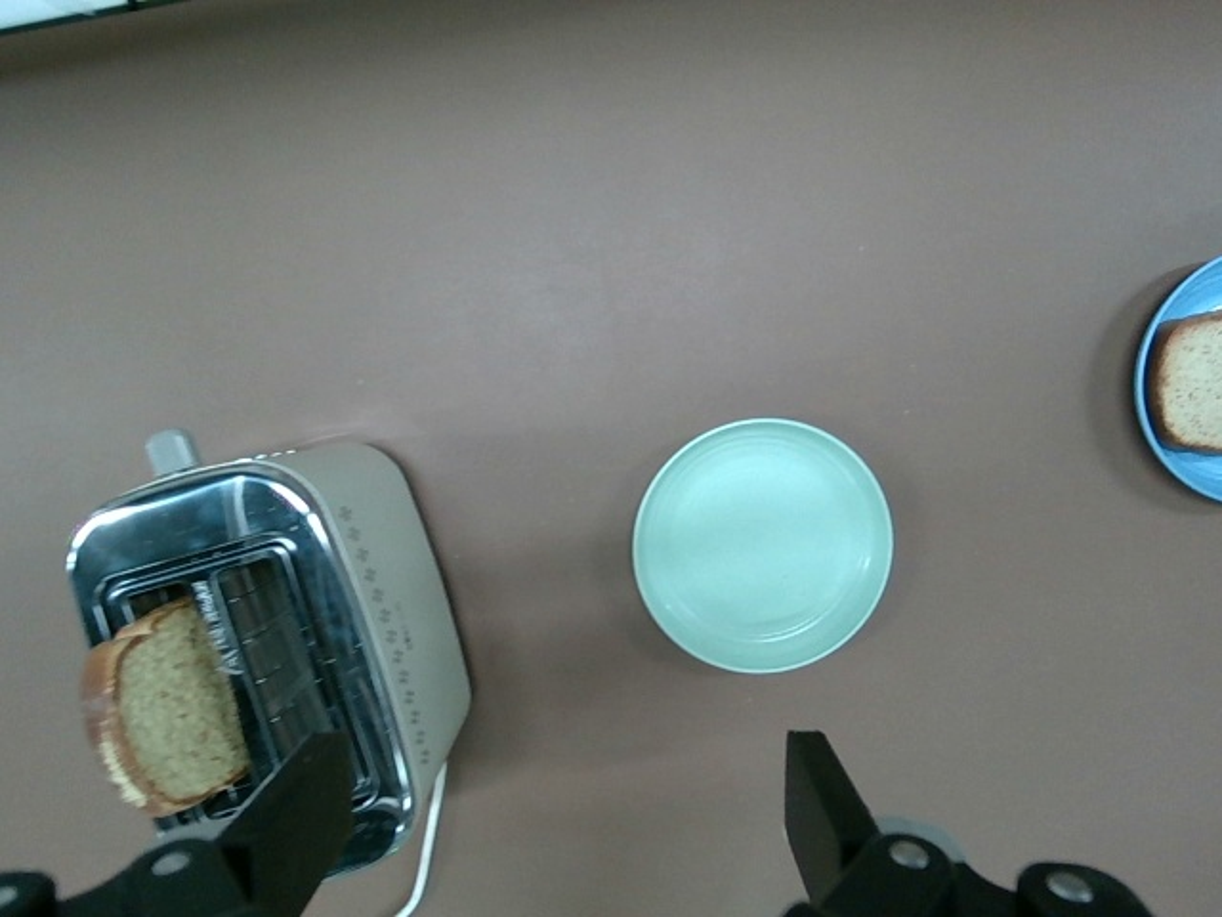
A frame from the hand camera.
Input: Which half of the photo should I crop off to keep the toaster, left or right?
Output: Right
Input: If you faced the camera, which of your ears, left or right, would be nearer to the toaster?
Output: Right
